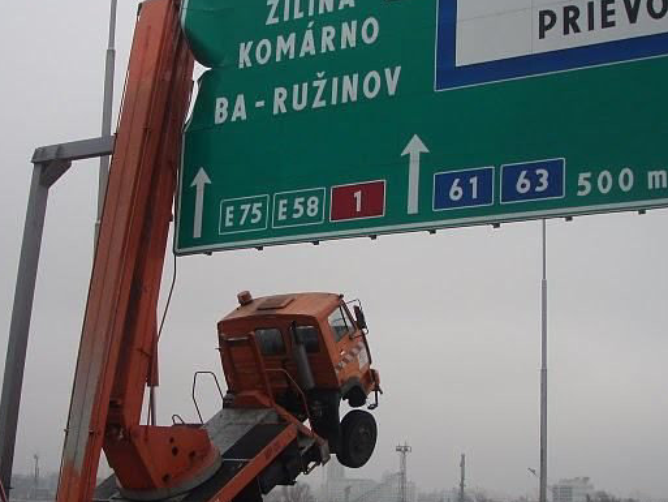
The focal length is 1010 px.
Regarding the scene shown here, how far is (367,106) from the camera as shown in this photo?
1204 cm

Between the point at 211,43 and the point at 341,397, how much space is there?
7212 millimetres

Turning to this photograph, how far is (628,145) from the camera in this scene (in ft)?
34.5

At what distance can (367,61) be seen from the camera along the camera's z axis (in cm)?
1211

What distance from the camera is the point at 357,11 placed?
12.3 m

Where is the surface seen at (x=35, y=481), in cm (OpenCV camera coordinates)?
(-1133, 876, 3788)

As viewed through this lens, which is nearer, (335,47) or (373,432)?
(335,47)

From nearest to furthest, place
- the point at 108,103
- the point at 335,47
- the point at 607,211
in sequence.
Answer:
the point at 607,211 → the point at 335,47 → the point at 108,103

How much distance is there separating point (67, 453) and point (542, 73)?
25.2ft

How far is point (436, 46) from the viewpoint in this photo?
1172 centimetres

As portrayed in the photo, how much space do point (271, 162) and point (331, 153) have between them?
2.78 feet

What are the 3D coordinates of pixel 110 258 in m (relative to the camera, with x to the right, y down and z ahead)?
(-3.05, 0.11, 13.65)

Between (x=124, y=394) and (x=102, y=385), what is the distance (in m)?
0.40

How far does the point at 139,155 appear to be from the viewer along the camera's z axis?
45.2 ft

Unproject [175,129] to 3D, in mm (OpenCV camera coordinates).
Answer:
(-2239, -1705, 14166)

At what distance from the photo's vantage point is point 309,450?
1691cm

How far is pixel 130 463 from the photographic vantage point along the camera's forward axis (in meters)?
13.9

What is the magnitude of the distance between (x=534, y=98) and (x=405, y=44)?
1732 mm

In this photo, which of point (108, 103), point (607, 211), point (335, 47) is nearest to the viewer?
point (607, 211)

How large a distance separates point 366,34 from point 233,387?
7.74 metres

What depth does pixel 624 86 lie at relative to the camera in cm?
1069

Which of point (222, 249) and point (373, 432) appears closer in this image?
point (222, 249)

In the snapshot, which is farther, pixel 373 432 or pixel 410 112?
pixel 373 432
